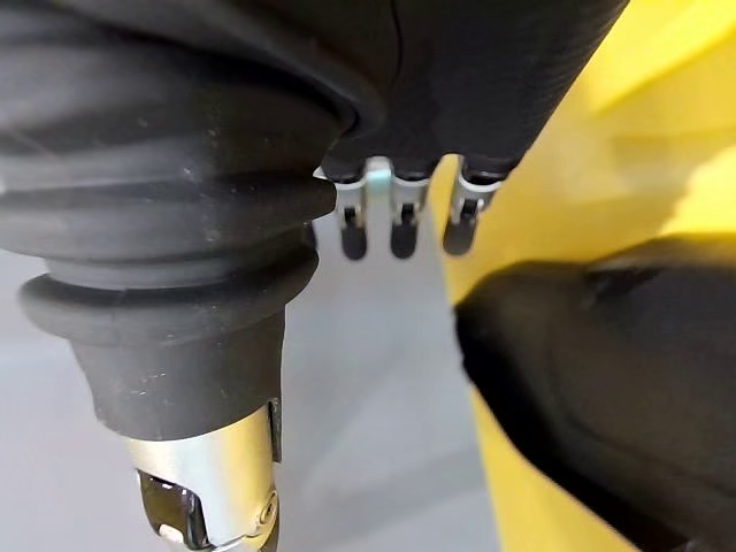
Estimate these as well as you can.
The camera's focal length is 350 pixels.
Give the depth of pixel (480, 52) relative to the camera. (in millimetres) Close to 61 mm.
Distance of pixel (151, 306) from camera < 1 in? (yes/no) no
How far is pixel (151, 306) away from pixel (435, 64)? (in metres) I get 0.064 m.
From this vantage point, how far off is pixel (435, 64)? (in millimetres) Pixel (435, 64) sits about 64 mm away.
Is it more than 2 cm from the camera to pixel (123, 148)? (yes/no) yes
